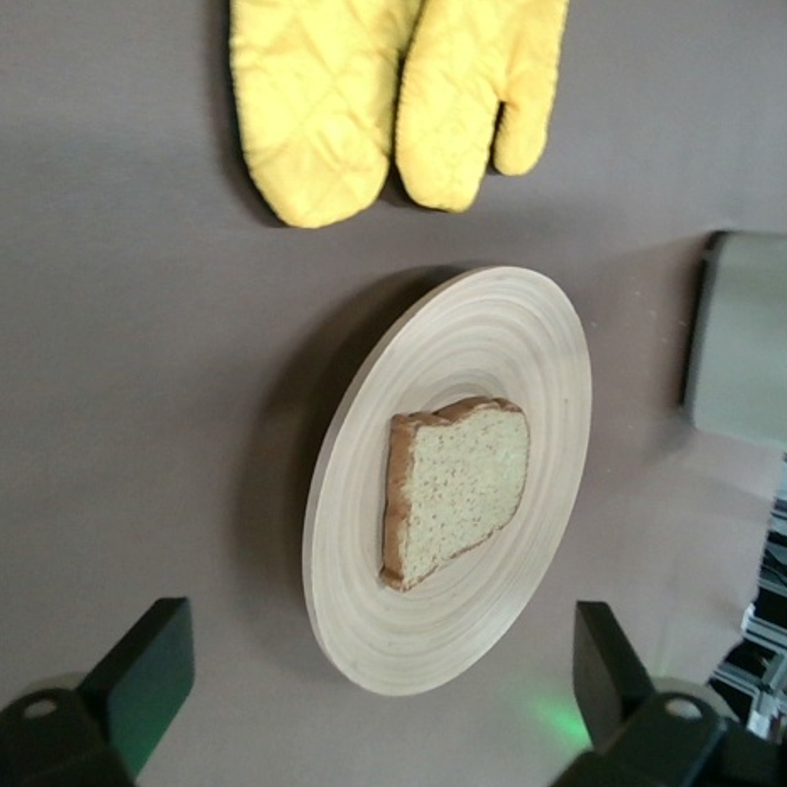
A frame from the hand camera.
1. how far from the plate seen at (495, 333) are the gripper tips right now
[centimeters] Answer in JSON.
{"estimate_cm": 31.3}
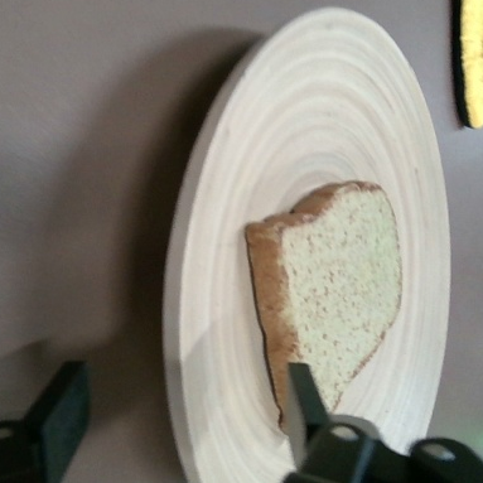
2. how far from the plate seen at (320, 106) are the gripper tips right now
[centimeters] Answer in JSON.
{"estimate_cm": 18.0}
